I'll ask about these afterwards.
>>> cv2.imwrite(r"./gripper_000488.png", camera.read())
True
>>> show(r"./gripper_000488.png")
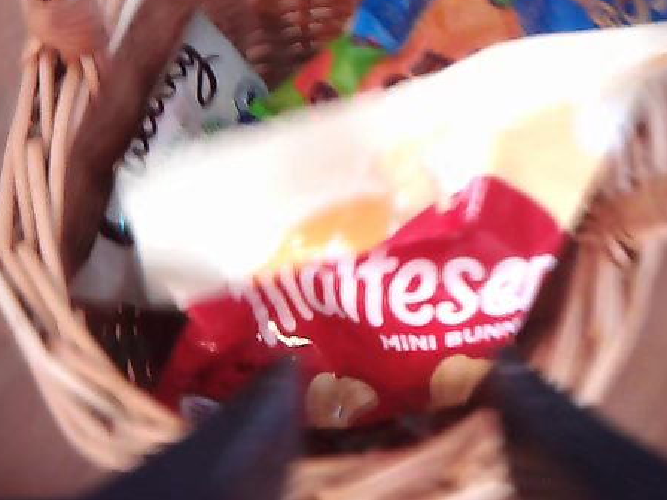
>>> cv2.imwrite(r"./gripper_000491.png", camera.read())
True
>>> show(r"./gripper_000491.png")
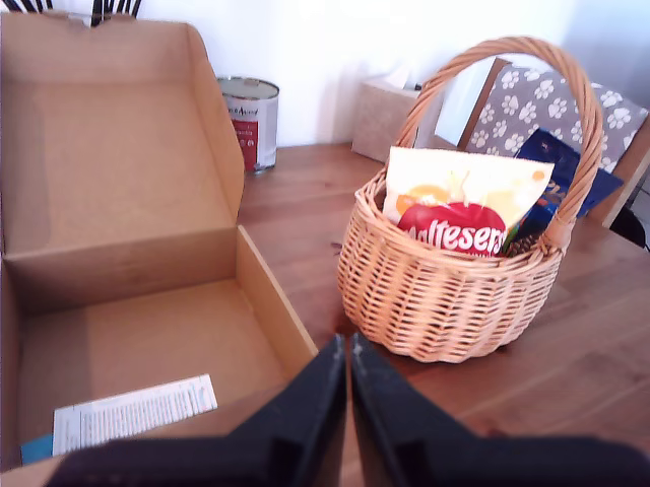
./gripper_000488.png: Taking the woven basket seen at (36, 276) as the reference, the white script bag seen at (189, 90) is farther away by 0.048 metres.
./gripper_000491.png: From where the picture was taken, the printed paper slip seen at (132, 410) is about 0.332 metres away.
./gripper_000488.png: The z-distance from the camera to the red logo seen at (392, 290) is 0.188 metres.
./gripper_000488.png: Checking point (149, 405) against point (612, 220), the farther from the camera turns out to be point (612, 220).
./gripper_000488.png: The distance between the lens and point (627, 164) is 0.203 metres.
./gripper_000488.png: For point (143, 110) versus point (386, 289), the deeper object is point (143, 110).
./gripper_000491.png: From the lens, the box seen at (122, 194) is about 0.424 metres away.
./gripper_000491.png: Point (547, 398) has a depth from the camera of 0.396 metres.
